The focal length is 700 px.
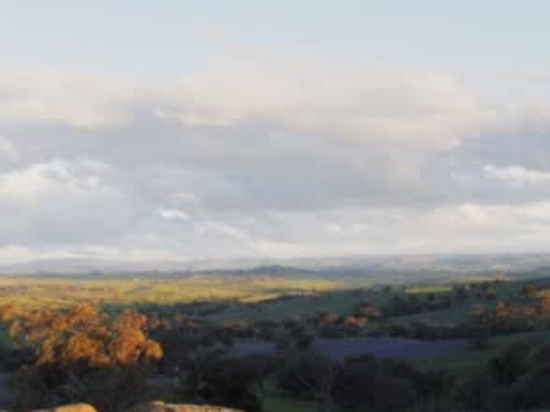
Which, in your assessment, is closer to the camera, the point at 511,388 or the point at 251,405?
the point at 511,388

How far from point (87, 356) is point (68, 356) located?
1.12m

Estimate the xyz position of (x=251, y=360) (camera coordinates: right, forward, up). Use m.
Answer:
(-2.24, 68.46, -15.11)

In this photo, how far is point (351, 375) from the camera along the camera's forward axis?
7047 centimetres

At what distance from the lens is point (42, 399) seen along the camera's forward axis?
46.4 metres

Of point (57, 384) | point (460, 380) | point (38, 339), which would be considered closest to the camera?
point (57, 384)

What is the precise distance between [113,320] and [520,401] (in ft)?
98.6

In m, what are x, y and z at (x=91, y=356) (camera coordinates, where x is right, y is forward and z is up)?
(-11.46, 45.16, -9.54)

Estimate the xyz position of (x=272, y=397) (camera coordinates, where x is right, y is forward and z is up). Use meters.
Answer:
(-0.27, 78.71, -21.72)

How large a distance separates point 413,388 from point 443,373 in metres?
7.37

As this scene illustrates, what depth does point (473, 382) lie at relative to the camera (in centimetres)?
6599

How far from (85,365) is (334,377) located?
3261 cm

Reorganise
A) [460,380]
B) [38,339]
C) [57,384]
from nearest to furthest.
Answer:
[57,384] < [38,339] < [460,380]

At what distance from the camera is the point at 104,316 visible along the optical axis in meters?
55.3

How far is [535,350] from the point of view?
65.9 meters

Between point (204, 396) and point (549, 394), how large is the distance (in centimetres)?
3272

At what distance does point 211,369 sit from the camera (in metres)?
64.8

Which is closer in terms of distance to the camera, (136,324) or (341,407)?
(136,324)

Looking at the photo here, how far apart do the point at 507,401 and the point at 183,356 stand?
35.0 m

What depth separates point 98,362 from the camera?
4493 centimetres

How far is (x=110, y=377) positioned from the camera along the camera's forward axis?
4420 cm

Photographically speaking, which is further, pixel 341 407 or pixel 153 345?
pixel 341 407

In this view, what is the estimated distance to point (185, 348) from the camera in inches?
3060
